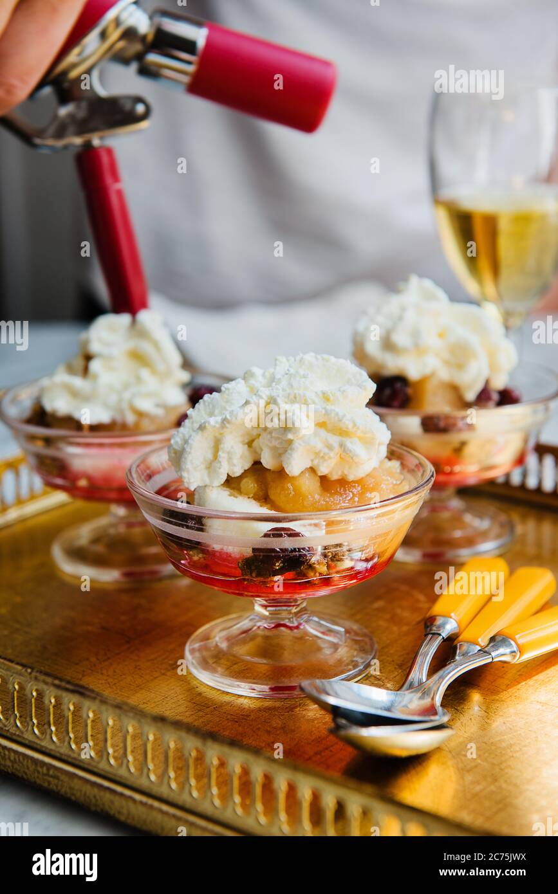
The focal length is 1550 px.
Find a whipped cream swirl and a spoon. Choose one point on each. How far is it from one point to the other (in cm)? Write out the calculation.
Whipped cream swirl: at (285, 429), depth ≈ 46.6 cm
Spoon: at (456, 611), depth ≈ 51.6 cm
Gap across the image ≈ 8.3 cm
Depth gap = 51.6 - 46.6 = 5.0 cm
Straight-line distance = √(gap across the image² + depth gap²) = √(8.3² + 5.0²) = 9.7 cm
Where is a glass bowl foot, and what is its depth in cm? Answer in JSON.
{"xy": [277, 650], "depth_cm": 51.1}
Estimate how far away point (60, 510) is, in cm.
67.6
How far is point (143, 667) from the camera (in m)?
0.511
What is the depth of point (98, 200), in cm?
61.5
